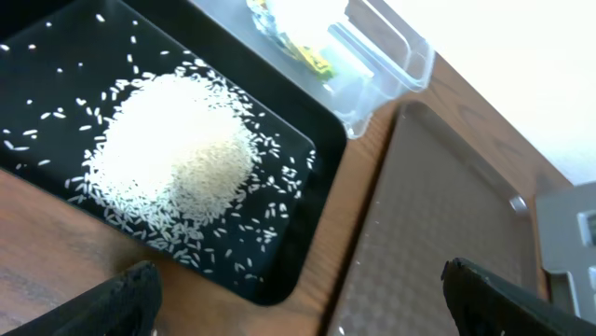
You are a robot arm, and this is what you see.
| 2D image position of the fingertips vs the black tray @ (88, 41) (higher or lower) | lower |
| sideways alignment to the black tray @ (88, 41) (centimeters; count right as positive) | -17 |
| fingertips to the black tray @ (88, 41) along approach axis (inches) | 7 |
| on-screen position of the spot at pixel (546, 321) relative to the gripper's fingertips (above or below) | below |
